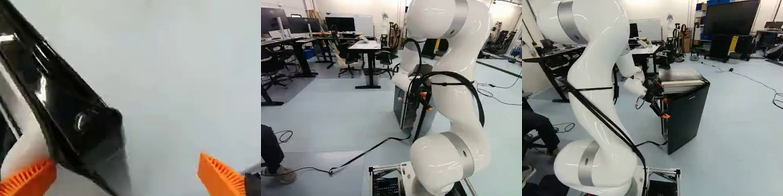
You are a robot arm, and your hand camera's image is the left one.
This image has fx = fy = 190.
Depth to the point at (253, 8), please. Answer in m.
1.524 metres

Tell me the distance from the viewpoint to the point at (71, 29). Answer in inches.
56.9 inches

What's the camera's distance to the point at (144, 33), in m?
1.388 metres

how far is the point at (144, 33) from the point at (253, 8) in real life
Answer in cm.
89.9 centimetres

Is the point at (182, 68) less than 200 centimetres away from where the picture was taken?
Yes

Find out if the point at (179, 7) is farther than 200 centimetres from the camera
No

